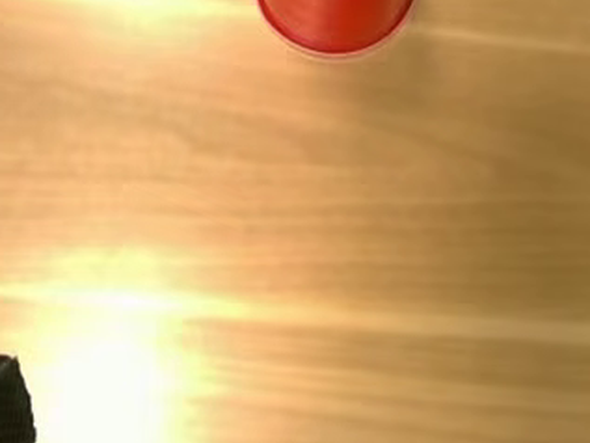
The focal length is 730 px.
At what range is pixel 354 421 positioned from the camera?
0.396 meters

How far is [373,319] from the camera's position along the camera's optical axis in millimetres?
398

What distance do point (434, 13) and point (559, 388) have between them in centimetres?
22.1

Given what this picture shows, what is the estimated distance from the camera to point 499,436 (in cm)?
39.7

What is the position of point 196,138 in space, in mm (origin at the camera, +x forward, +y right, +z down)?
(400, -53, -45)

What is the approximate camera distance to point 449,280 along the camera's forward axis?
399 mm

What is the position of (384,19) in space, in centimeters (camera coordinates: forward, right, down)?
(37.4, 4.7, -10.7)

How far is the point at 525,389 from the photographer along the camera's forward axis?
0.398 metres

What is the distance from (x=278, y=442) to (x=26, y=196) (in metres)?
0.184

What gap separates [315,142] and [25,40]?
0.545ft

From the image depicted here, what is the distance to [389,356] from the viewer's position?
39.8 cm

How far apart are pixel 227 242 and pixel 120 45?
0.123 meters

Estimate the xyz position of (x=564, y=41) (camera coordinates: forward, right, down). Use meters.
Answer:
(0.405, 0.158, -0.105)

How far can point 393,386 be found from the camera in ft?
1.302

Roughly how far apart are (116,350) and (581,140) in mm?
280

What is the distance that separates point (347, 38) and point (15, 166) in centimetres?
18.8

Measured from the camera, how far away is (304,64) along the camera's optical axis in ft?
1.320

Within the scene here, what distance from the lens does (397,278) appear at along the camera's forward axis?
399 mm
